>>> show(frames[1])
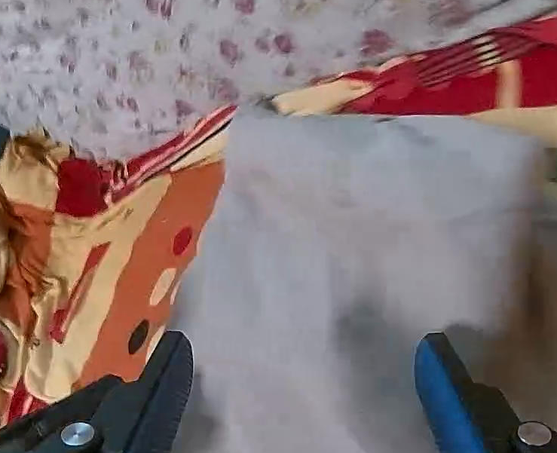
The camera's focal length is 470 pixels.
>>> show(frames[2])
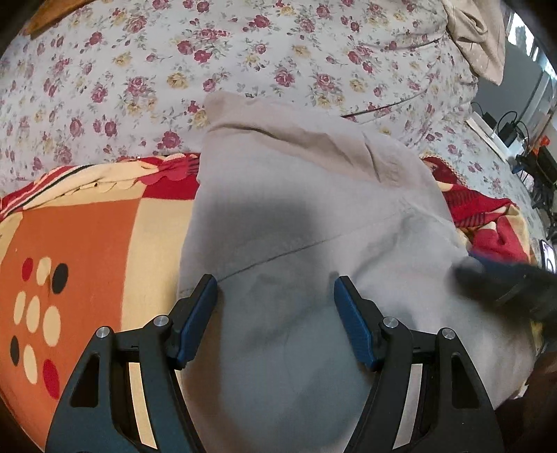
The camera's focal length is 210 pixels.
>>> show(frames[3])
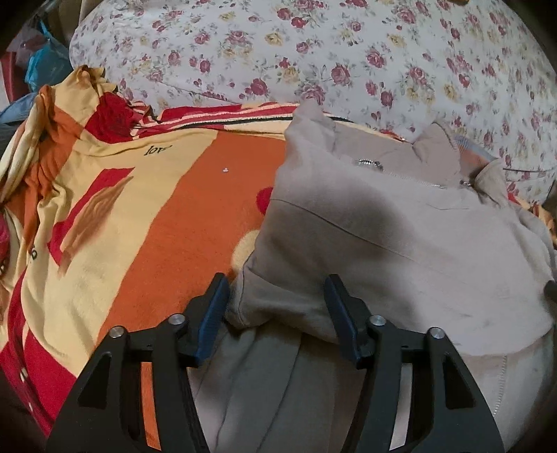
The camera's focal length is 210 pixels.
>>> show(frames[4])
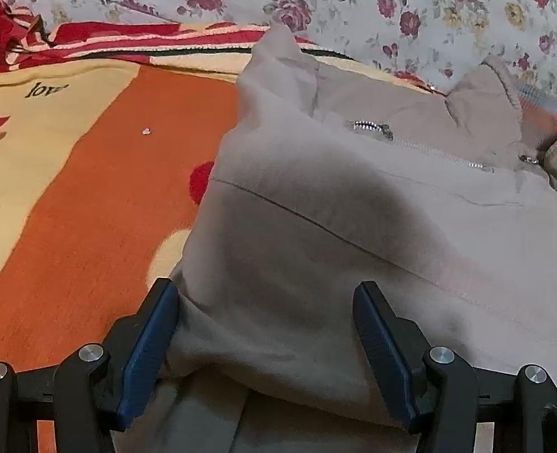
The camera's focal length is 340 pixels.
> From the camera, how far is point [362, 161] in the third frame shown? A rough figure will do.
19 cm.
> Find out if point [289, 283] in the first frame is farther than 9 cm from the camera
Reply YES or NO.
YES.
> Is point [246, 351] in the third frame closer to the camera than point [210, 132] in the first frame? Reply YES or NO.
YES.
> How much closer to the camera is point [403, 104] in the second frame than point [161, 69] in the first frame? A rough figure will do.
24 cm.
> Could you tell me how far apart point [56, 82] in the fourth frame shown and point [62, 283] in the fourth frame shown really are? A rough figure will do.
19 cm.
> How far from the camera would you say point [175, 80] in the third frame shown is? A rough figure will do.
25 cm.
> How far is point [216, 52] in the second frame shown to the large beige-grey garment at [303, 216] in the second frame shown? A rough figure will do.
25 cm.
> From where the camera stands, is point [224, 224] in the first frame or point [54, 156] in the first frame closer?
Point [224, 224] in the first frame.
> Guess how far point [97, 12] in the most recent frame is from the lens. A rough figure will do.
25 cm.
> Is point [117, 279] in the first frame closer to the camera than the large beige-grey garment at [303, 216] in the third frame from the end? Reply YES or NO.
NO.
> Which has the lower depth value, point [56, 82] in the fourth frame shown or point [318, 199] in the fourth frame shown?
Point [318, 199] in the fourth frame shown.
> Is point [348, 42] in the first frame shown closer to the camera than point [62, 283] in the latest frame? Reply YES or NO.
NO.
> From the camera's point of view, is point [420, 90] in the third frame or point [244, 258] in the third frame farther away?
Point [420, 90] in the third frame.
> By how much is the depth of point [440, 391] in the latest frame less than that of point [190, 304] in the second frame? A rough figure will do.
2 cm.
